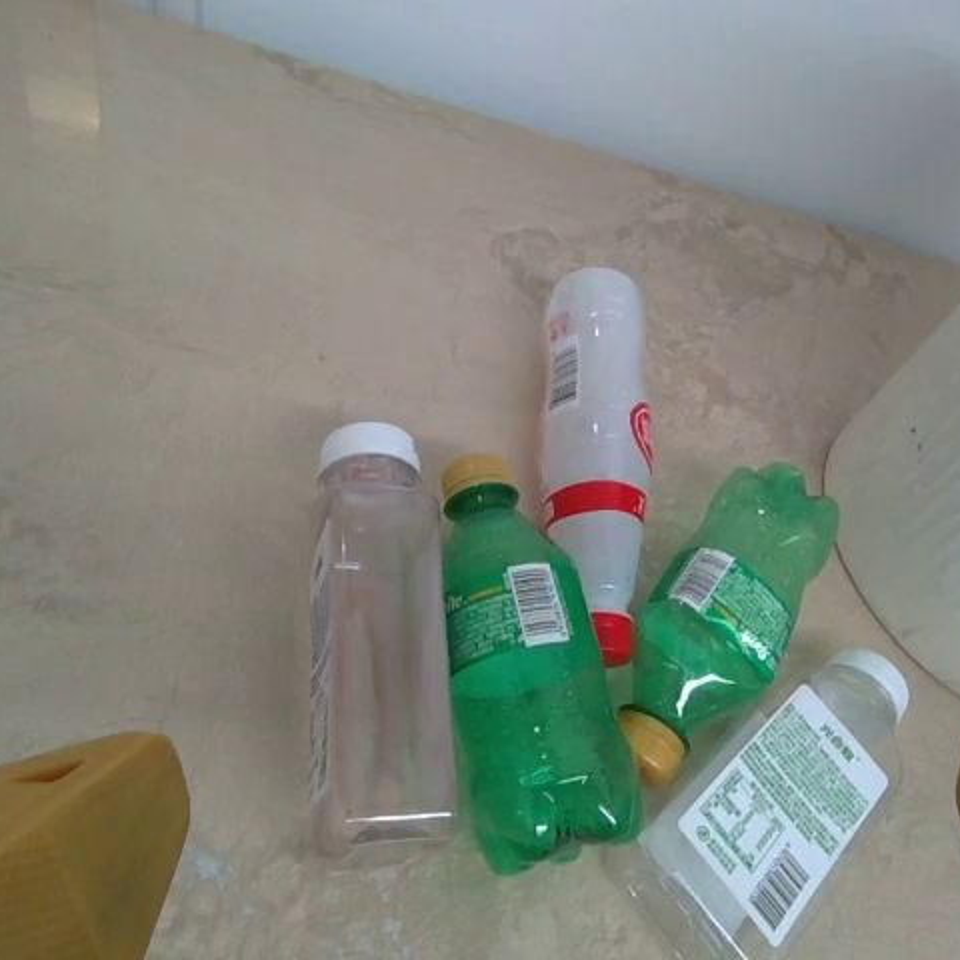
Input: Which answer, right or left, is the true side of the gripper where the green bottle near (715, 625) sits in the camera view?
Output: right
Input: The gripper is over the white cap near (359, 439) and must go to the white bottle near (595, 459). Which way across the image should it move, left or right?
Output: right
Input: Sweeping a sheet leftward across the whole view, which ends up covered first: the green bottle near (715, 625) or the white cap near (359, 439)?
Output: the green bottle
Input: If air were blown at the yellow cap near (657, 749) from the outside inward toward the photo's middle, which way would the yellow cap near (657, 749) be pushed, left or right?
Output: left
